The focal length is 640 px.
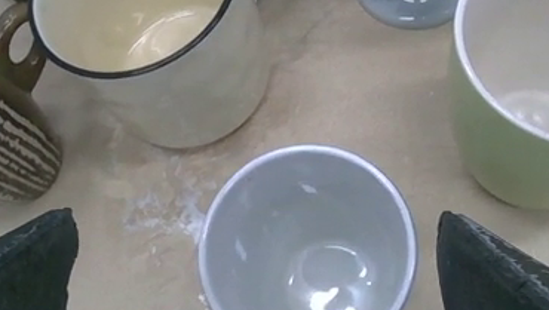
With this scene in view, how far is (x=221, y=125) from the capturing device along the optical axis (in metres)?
0.301

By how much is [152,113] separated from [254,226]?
6.9cm

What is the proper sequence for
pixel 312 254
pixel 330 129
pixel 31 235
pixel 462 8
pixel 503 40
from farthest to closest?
pixel 330 129
pixel 312 254
pixel 503 40
pixel 462 8
pixel 31 235

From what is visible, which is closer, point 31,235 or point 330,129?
point 31,235

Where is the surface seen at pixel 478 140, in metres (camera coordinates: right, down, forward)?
(0.071, -0.005, 0.220)

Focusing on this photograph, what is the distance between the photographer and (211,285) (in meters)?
0.200

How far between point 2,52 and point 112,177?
82 millimetres

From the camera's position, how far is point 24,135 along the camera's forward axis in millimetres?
281

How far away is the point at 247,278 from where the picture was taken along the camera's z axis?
23.9 cm

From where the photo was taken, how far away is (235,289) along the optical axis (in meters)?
0.219

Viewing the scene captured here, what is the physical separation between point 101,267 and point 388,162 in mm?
144

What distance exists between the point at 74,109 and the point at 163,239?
91mm

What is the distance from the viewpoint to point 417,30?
0.318 m

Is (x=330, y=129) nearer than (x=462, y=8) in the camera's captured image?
No

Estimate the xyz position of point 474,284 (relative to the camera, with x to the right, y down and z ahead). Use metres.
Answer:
(0.038, 0.024, 0.120)

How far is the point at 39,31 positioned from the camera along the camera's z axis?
252 millimetres

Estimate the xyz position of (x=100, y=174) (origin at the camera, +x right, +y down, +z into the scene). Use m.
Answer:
(-0.088, 0.009, 0.324)

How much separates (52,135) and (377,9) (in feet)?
0.573

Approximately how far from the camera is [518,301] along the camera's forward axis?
97mm

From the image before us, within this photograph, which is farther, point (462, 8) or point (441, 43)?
point (441, 43)

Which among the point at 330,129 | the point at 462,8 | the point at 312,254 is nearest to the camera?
the point at 462,8

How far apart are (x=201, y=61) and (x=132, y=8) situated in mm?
86

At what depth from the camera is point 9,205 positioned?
0.325m
